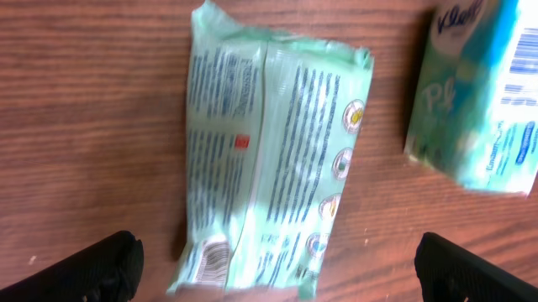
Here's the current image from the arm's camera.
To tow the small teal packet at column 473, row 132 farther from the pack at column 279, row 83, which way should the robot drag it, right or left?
right
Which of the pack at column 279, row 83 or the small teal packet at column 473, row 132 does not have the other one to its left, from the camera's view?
the pack
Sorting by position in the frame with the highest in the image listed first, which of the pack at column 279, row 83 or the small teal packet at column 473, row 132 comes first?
the pack
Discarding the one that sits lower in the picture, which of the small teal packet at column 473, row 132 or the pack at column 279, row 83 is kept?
the pack
